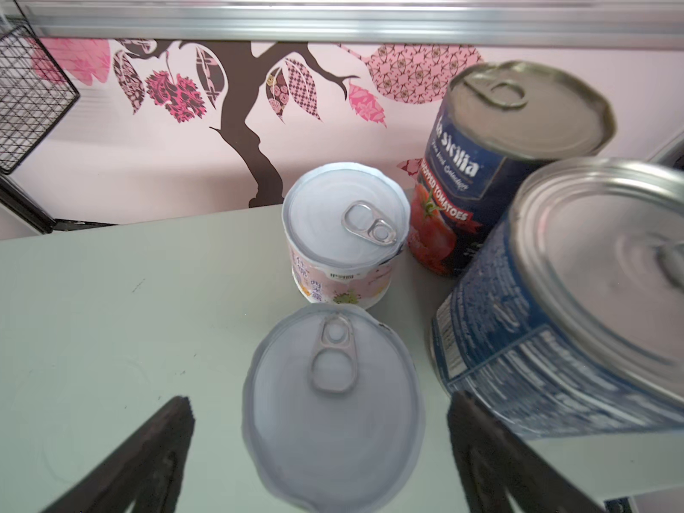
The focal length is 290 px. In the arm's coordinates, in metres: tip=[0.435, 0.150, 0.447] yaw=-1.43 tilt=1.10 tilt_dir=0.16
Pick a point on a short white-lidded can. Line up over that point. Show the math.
Short white-lidded can: pixel (332, 399)
Where the gripper would land: (317, 420)
Offset right in the picture ≈ 0.006 m
Offset up in the picture ≈ 0.007 m
Picture right, in the arm's axes = (cos(yaw), sin(yaw)) = (cos(-1.43), sin(-1.43)) = (0.140, -0.990)
Picture up, in the arm's axes = (-sin(yaw), cos(yaw)) = (0.990, 0.140)
Move = offset right × picture right + offset up × picture up = 0.006 × (0.140, -0.990) + 0.007 × (0.990, 0.140) = (0.008, -0.005) m
New position = tip + move = (0.435, 0.150) + (0.008, -0.005) = (0.443, 0.145) m
Length of the move = √(0.008² + (-0.005)²) = 0.009 m
Lined up to begin with (within 0.02 m)? 0.009 < 0.02, so yes
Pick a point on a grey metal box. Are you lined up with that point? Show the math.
Grey metal box: pixel (335, 436)
Where the gripper would land: (317, 420)
Offset right in the picture ≈ 0.006 m
Offset up in the picture ≈ -0.005 m
Picture right, in the arm's axes = (cos(yaw), sin(yaw)) = (cos(-1.43), sin(-1.43)) = (0.140, -0.990)
Picture up, in the arm's axes = (-sin(yaw), cos(yaw)) = (0.990, 0.140)
Move = offset right × picture right + offset up × picture up = 0.006 × (0.140, -0.990) + (-0.005) × (0.990, 0.140) = (-0.004, -0.007) m
New position = tip + move = (0.435, 0.150) + (-0.004, -0.007) = (0.431, 0.143) m
Length of the move = √((-0.004)² + (-0.007)²) = 0.008 m
Lined up (within 0.02 m)? 0.008 < 0.02, so yes
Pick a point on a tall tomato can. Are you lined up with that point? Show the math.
Tall tomato can: pixel (476, 178)
Where the gripper would land: (317, 420)
Offset right in the picture ≈ 0.080 m
Offset up in the picture ≈ 0.092 m
Picture right, in the arm's axes = (cos(yaw), sin(yaw)) = (cos(-1.43), sin(-1.43)) = (0.140, -0.990)
Picture up, in the arm's axes = (-sin(yaw), cos(yaw)) = (0.990, 0.140)
Move = offset right × picture right + offset up × picture up = 0.080 × (0.140, -0.990) + 0.092 × (0.990, 0.140) = (0.102, -0.066) m
New position = tip + move = (0.435, 0.150) + (0.102, -0.066) = (0.537, 0.084) m
Length of the move = √(0.102² + (-0.066)²) = 0.121 m
Lined up (within 0.02 m)? 0.121 ≥ 0.02, so no
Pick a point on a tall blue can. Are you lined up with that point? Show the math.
Tall blue can: pixel (587, 311)
Where the gripper would land: (317, 420)
Offset right in the picture ≈ 0.079 m
Offset up in the picture ≈ 0.019 m
Picture right, in the arm's axes = (cos(yaw), sin(yaw)) = (cos(-1.43), sin(-1.43)) = (0.140, -0.990)
Picture up, in the arm's axes = (-sin(yaw), cos(yaw)) = (0.990, 0.140)
Move = offset right × picture right + offset up × picture up = 0.079 × (0.140, -0.990) + 0.019 × (0.990, 0.140) = (0.030, -0.076) m
New position = tip + move = (0.435, 0.150) + (0.030, -0.076) = (0.465, 0.074) m
Length of the move = √(0.030² + (-0.076)²) = 0.082 m
Lined up (within 0.02 m)? 0.082 ≥ 0.02, so no
